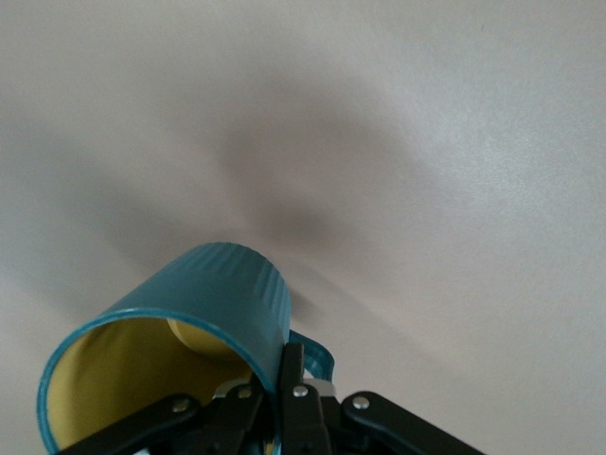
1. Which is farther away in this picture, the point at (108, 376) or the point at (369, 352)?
The point at (369, 352) lies farther out.
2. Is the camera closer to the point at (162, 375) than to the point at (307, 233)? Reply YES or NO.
YES.
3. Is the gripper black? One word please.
Yes
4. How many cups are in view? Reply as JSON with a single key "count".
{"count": 1}
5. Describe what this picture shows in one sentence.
A black gripper is holding a teal cup with a yellow inside, tipped on its side over a plain pale surface with soft shadows on it.
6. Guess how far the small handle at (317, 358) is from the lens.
Looks like 21.6 cm.
